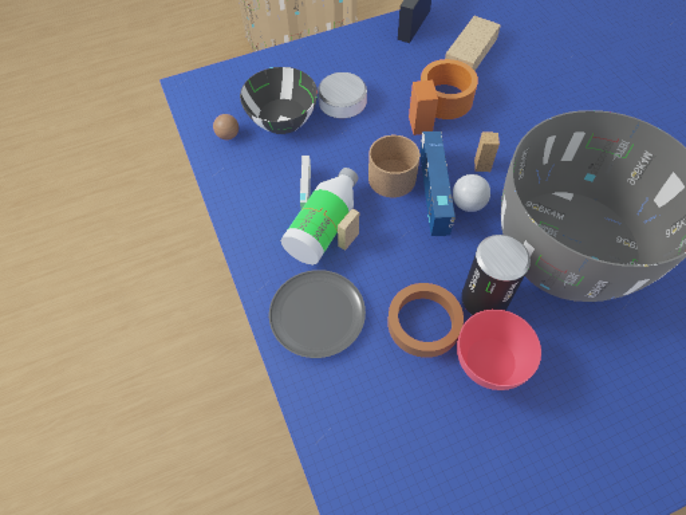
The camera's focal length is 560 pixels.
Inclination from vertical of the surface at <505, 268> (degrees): 89
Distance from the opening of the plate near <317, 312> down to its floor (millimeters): 7
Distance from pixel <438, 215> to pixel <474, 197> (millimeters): 66
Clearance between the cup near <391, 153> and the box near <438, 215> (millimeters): 11
